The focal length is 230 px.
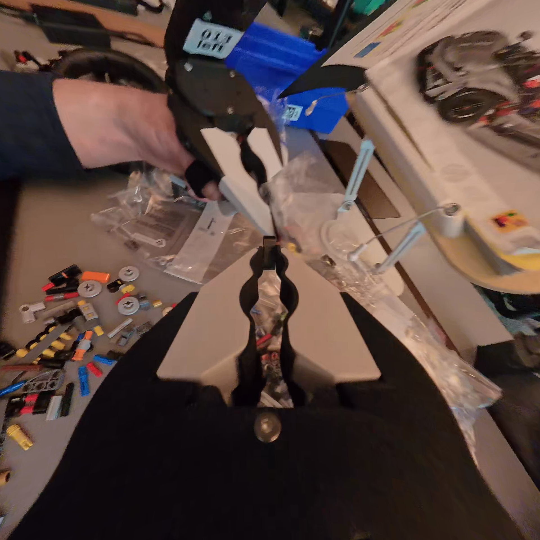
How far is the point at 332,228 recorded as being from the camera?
0.387m

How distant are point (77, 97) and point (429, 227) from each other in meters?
0.340

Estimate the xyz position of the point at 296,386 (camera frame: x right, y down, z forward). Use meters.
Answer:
(0.025, 0.109, 0.212)

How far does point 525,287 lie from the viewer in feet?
0.543

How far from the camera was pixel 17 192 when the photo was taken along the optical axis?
0.832 ft

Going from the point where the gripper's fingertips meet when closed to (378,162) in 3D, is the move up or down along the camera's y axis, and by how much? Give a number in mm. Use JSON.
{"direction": "up", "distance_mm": 266}

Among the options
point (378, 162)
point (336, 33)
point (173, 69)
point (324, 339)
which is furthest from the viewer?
point (336, 33)

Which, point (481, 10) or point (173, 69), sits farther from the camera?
point (481, 10)

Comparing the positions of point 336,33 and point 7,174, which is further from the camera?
point 336,33

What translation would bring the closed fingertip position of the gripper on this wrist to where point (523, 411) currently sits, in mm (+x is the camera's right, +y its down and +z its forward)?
(317, 192, 131)

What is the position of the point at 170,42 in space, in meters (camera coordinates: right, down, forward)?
(-0.079, -0.181, 0.180)

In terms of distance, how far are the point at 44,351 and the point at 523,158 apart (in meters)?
0.423

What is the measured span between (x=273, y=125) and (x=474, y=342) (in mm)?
449

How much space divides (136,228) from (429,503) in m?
0.322

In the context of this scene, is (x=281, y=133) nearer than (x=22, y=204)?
No

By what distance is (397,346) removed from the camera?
0.238 ft

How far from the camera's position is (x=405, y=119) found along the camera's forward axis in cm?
22.8

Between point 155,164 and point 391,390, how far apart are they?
11.35 inches

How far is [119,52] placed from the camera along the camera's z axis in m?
0.333

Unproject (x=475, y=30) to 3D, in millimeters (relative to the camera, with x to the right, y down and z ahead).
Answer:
(200, -234, 221)

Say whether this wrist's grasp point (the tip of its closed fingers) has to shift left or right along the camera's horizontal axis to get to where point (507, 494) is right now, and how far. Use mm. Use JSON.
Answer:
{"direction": "right", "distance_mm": 275}

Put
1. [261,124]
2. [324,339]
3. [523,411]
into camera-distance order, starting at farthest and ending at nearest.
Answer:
1. [523,411]
2. [261,124]
3. [324,339]

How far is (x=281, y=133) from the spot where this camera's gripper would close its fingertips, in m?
0.319

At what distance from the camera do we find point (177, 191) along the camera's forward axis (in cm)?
31.8

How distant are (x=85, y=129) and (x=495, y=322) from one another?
0.662 metres

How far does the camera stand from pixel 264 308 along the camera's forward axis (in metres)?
0.270

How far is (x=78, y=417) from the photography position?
18.2 centimetres
